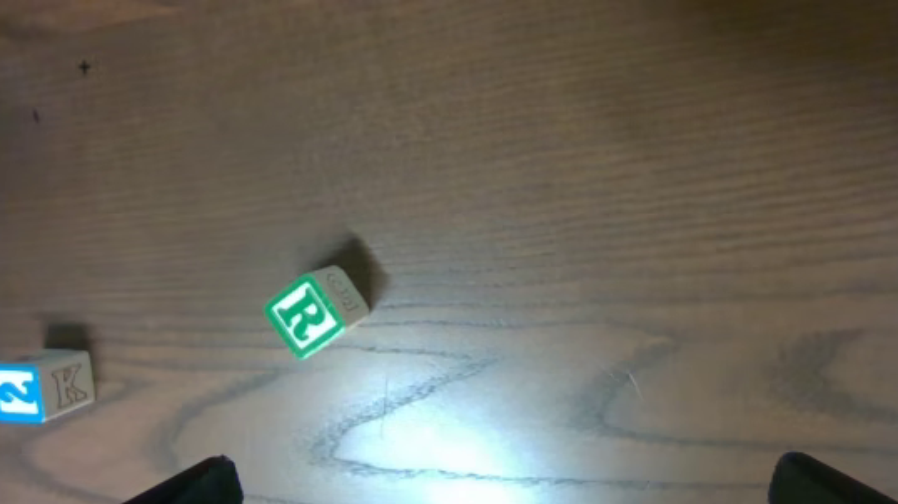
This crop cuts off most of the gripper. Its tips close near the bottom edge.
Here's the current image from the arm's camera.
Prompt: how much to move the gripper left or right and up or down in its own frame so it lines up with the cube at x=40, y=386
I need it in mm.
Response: 226 mm left / 78 mm down.

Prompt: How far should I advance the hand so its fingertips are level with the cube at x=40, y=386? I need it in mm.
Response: Approximately 149 mm.

